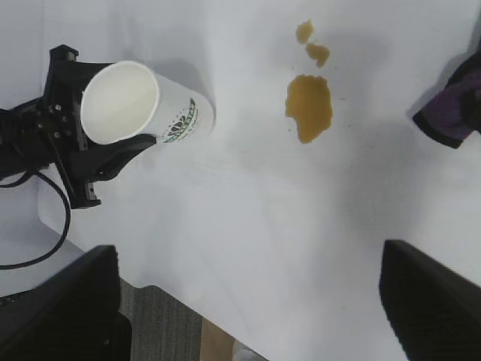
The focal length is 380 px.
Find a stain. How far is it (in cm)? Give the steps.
Position in the image: (308, 101)
Opposite edges: (309, 76), (309, 142)
Apparent size = 142 - 76 = 66 px
Real size: about 6.2 cm
Distance = focal length * real size / apparent size = 380 * 6.2 / 66 = 35.7 cm
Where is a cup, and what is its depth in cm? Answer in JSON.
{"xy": [129, 101], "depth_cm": 35.4}
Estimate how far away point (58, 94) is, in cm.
36.7
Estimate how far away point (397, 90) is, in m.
0.309
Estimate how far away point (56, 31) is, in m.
0.684
